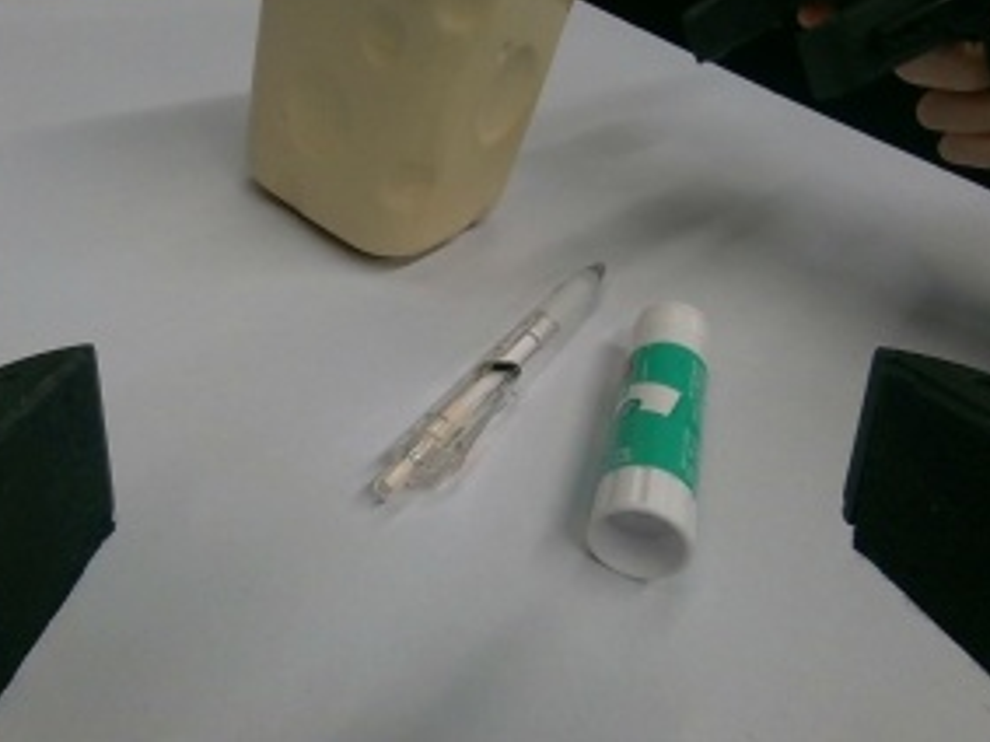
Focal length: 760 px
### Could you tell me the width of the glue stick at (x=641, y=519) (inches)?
0.9 in.

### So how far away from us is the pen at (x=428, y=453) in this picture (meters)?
0.201 m.

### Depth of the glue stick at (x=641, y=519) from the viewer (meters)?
0.183 m.

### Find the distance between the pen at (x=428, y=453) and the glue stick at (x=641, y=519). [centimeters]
5.6 cm.

